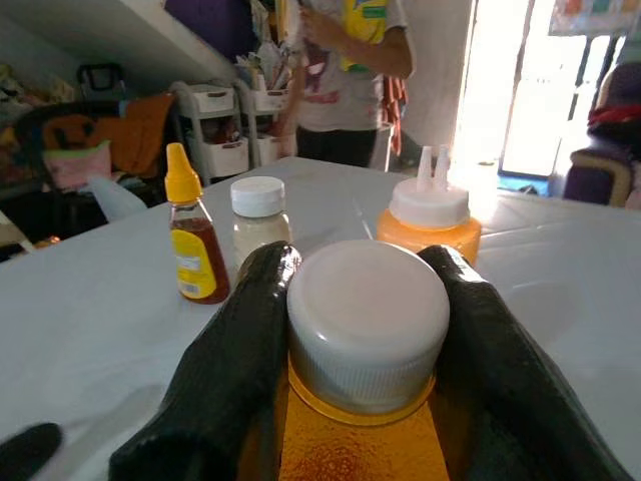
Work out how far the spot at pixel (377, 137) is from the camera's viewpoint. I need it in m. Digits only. 1.249
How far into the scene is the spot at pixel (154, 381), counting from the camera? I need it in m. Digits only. 0.316
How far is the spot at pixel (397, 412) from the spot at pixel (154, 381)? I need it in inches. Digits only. 11.7
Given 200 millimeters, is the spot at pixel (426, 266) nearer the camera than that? yes
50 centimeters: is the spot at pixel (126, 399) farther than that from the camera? no
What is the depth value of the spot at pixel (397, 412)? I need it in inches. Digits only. 2.7
